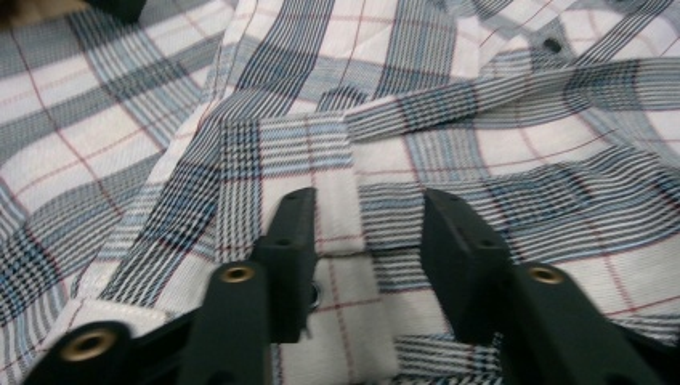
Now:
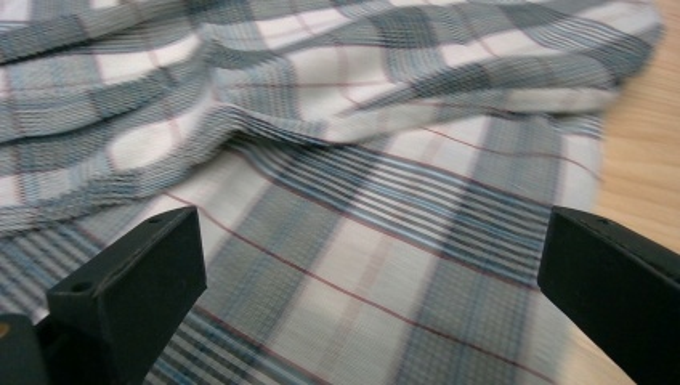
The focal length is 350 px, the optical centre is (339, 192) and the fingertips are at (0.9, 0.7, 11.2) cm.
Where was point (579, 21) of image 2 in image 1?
out of view
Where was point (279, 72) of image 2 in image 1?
out of view
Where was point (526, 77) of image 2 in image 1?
out of view
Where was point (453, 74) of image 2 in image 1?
out of view
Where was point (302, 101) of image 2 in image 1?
out of view
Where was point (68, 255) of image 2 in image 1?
out of view
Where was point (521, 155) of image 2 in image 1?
out of view
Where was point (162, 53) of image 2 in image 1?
[537, 136]
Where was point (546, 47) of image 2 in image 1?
out of view
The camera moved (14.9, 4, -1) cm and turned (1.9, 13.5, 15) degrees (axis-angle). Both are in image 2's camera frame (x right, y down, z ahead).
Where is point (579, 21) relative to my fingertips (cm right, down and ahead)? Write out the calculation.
Match in image 1: out of view, so can't triangulate
Depth ≈ 18.8 cm
Right of the camera ≈ 13.1 cm
Down from the camera ≈ -9.3 cm
From the fingertips = (right, down, depth) - fingertips = (13.1, -9.3, 18.8) - (0.9, 0.7, 11.2) = (12.2, -10.0, 7.6) cm
Is that point where the fingertips would close? no
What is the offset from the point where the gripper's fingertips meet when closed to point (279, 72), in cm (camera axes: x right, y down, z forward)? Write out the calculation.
Match in image 1: out of view, so can't triangulate
Depth ≈ 17.6 cm
Right of the camera = (x - centre x) * depth / focal length = (279 - 339) * 17.6 / 350 = -3.0 cm
Down from the camera = (y - centre y) * depth / focal length = (72 - 192) * 17.6 / 350 = -6.0 cm
From the fingertips = (right, down, depth) - fingertips = (-3.0, -6.0, 17.6) - (0.9, 0.7, 11.2) = (-3.9, -6.7, 6.4) cm
Is that point where the fingertips would close? no
